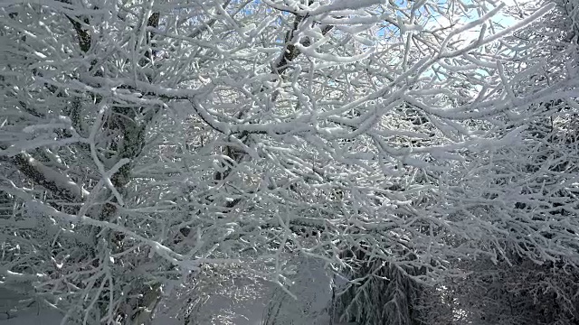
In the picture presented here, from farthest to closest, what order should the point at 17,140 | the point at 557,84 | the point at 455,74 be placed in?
the point at 455,74 > the point at 17,140 > the point at 557,84

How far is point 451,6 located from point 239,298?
6.94 m

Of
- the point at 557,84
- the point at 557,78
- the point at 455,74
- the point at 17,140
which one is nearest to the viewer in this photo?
the point at 557,84

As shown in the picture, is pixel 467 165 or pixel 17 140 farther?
pixel 467 165

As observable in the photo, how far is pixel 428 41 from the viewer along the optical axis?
3.90m

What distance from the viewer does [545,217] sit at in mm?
4363

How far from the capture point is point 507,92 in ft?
6.90

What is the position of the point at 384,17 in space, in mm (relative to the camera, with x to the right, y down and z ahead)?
(371, -570, 1900)

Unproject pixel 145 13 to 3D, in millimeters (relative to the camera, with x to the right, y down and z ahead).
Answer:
(-746, -774, 2502)

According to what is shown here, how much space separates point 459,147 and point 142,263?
287cm

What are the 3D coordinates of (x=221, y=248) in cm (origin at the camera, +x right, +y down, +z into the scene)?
(-58, 74, 413)

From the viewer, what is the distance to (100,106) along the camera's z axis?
234 cm

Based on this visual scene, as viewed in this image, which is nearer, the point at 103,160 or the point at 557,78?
the point at 103,160

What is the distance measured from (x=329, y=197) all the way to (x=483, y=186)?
1.45 m

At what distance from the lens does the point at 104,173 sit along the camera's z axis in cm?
211

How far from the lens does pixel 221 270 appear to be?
632 centimetres

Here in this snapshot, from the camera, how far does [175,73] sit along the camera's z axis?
310 cm

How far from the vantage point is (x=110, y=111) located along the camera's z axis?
323 centimetres

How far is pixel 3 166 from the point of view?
427 centimetres

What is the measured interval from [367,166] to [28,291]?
3.51 m

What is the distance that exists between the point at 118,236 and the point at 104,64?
147 centimetres

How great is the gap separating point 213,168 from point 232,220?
0.46 metres

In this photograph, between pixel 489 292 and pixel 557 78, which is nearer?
pixel 557 78
